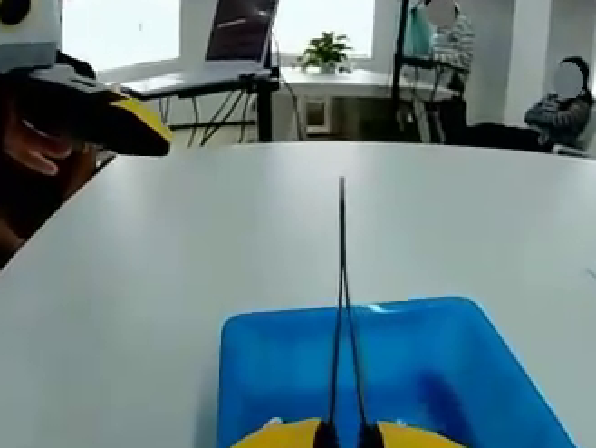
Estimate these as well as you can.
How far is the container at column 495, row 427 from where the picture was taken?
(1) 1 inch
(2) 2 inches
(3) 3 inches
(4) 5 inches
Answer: 4
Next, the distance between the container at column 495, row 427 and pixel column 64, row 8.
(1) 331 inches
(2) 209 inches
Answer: 2
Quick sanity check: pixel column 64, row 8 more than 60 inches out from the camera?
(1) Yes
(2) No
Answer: 1
